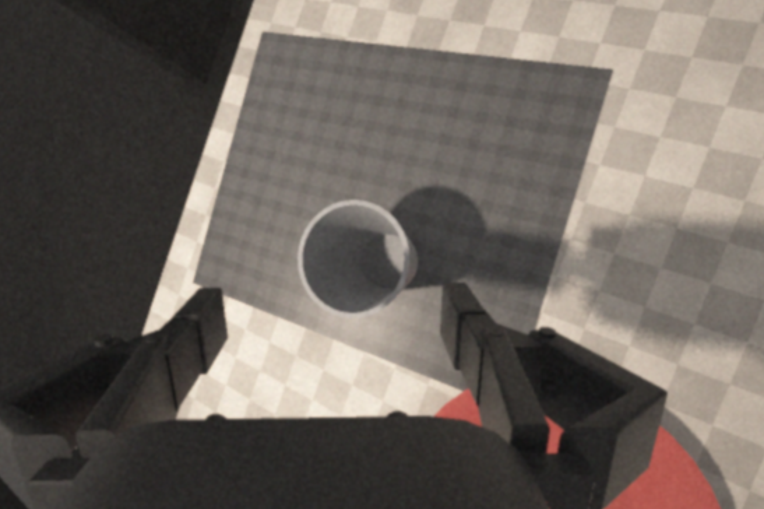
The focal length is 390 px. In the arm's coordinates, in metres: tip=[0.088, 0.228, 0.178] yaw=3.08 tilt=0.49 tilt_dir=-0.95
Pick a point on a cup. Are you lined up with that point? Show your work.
Cup: at (355, 259)
Going straight down, the gripper lands at: (389, 295)
Error right in the image ≈ -0.041 m
Error up in the image ≈ 0.026 m
Image right, in the arm's axes = (cos(yaw), sin(yaw)) = (cos(3.08), sin(3.08)) = (-0.998, 0.062)
Image up, in the arm's axes = (-sin(yaw), cos(yaw)) = (-0.062, -0.998)
Move = error right × image right + error up × image up = -0.041 × (-0.998, 0.062) + 0.026 × (-0.062, -0.998) = (0.039, -0.028) m
Target = tip + move = (0.088, 0.228) + (0.039, -0.028) = (0.127, 0.200) m
Distance to move = √(0.039² + (-0.028)²) = 0.048 m
Lined up (within 0.02 m)? 0.048 ≥ 0.02, so no
